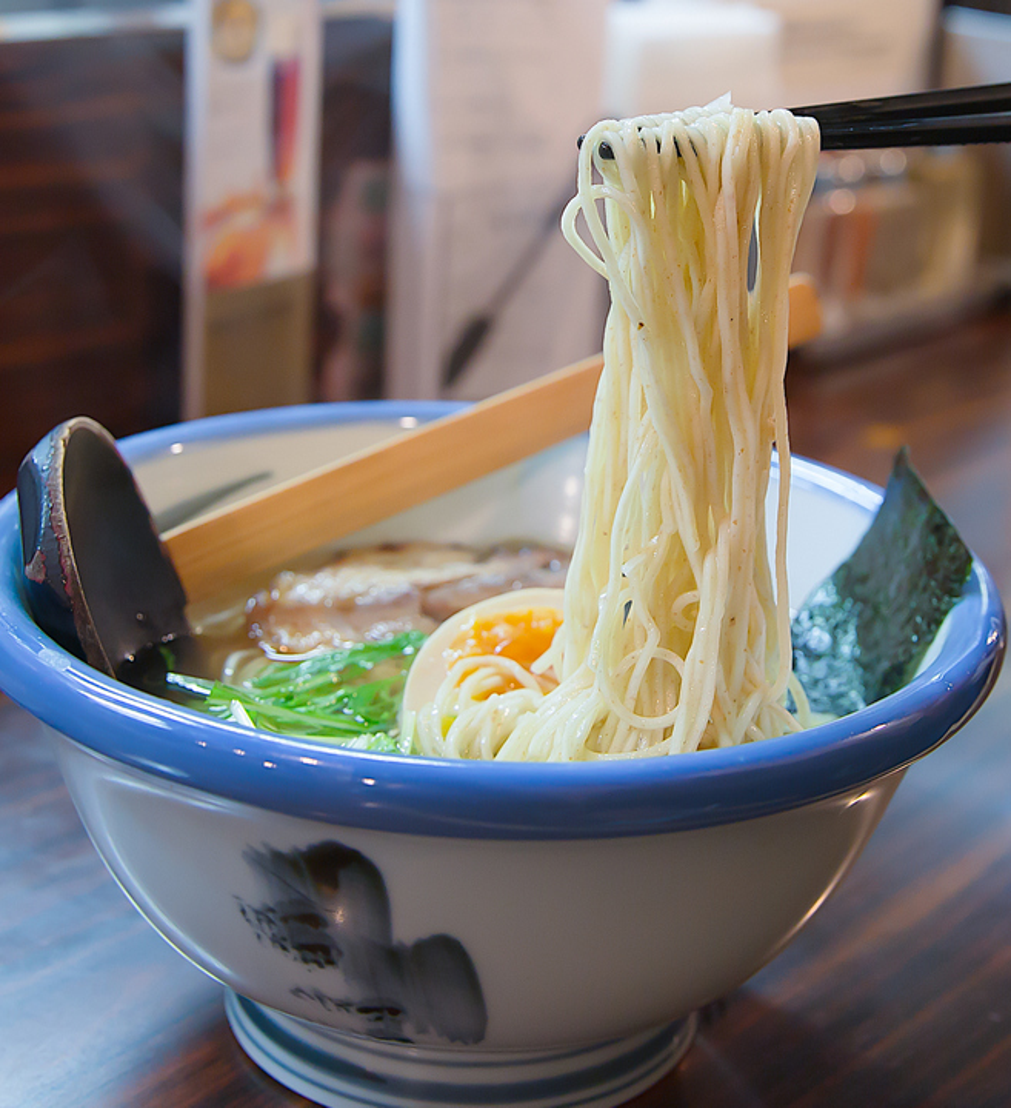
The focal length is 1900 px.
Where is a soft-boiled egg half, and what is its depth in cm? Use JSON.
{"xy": [485, 637], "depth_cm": 43.1}
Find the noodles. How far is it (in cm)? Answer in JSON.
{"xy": [670, 457], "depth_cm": 36.5}
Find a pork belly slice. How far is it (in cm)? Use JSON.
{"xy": [390, 591], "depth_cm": 48.1}
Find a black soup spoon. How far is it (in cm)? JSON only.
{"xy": [97, 556], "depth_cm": 40.7}
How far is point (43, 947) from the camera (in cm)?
40.6
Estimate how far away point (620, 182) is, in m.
0.35
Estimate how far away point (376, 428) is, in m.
0.50
